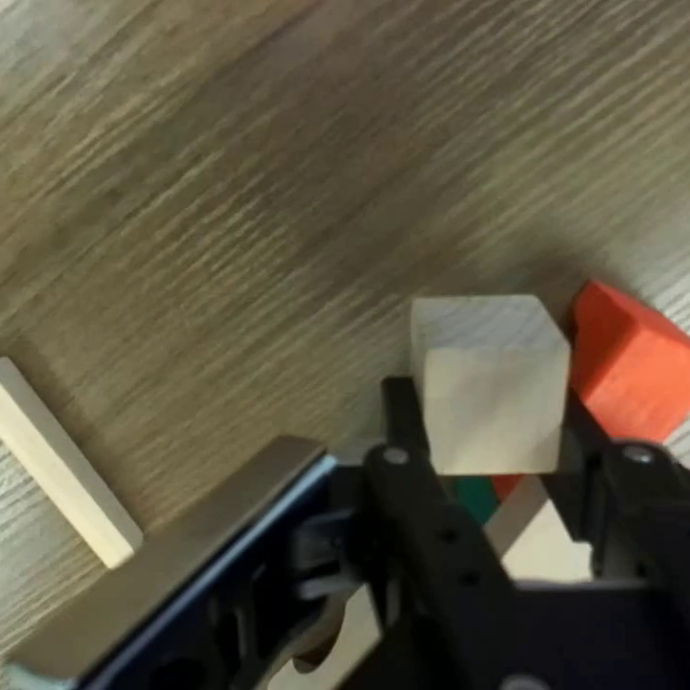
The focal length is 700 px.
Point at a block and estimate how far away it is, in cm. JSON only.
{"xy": [490, 346], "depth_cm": 14.1}
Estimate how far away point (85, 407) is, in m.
0.194
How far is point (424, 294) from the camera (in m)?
0.189
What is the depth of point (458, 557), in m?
0.093
